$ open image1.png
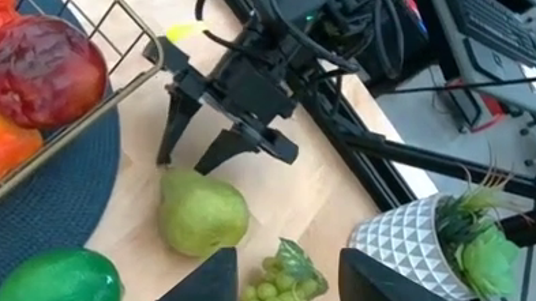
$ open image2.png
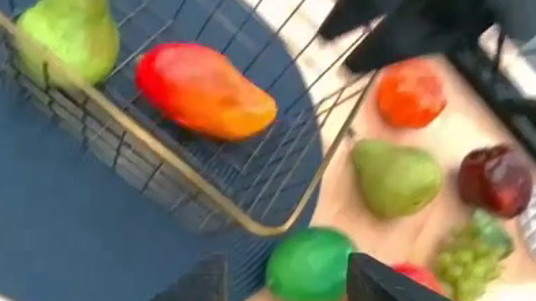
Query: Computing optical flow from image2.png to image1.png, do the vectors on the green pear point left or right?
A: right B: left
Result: B
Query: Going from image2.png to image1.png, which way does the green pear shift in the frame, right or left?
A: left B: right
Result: A
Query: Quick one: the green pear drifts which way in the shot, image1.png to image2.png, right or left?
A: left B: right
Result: B
